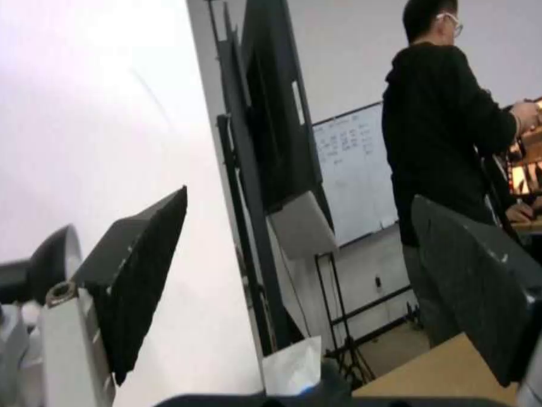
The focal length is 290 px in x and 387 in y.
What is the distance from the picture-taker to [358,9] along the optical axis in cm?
310.6

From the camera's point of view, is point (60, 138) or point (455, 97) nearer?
point (60, 138)

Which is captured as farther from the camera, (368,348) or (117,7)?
(368,348)

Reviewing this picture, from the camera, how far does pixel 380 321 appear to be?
292.9cm

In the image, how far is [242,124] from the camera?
2.720 feet

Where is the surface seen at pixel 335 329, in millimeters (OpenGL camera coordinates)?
(646, -940, -2882)

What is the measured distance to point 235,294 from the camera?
26.75 inches

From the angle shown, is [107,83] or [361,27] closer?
[107,83]

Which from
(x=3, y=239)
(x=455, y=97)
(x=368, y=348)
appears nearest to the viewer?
(x=3, y=239)

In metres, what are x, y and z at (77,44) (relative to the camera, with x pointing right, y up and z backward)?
(-0.425, 0.263, -0.644)

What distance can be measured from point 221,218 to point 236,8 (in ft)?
8.93

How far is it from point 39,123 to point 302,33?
2.79m

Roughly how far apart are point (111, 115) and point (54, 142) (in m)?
0.12

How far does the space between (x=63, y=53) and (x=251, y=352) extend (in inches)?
25.57

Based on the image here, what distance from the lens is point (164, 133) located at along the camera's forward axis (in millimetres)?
675

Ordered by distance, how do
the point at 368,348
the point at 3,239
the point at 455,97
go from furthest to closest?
the point at 368,348 > the point at 455,97 > the point at 3,239

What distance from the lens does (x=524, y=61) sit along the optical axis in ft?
10.76

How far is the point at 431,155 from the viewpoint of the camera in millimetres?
1127

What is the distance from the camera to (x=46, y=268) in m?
0.46

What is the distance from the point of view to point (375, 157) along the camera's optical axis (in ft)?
9.11

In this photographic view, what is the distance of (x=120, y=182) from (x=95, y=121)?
0.377ft

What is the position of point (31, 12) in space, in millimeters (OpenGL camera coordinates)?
(-511, 305, -627)

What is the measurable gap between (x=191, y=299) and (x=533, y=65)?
435.6 cm
